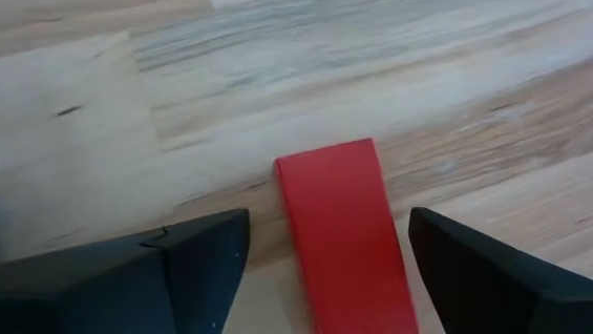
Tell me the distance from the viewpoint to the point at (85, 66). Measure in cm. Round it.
I'd estimate 11 cm.
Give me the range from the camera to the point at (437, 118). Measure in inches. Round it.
The point at (437, 118) sits about 5 in away.
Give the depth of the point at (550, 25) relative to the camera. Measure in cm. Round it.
13 cm or so.
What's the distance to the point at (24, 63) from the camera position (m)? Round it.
Around 0.10 m.
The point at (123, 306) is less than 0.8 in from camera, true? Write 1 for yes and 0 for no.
0
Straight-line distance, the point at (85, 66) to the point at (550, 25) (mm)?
167 mm
